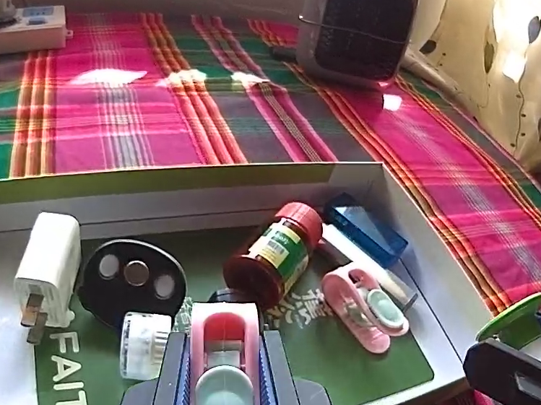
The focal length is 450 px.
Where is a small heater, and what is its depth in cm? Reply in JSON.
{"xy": [357, 22], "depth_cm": 39.4}
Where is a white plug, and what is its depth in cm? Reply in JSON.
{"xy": [48, 270], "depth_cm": 17.1}
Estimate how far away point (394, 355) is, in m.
0.209
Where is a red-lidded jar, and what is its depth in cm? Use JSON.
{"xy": [274, 252], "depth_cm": 20.3}
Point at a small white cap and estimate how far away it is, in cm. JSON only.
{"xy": [143, 344], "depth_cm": 16.3}
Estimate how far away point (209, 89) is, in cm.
37.9
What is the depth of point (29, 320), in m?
0.162
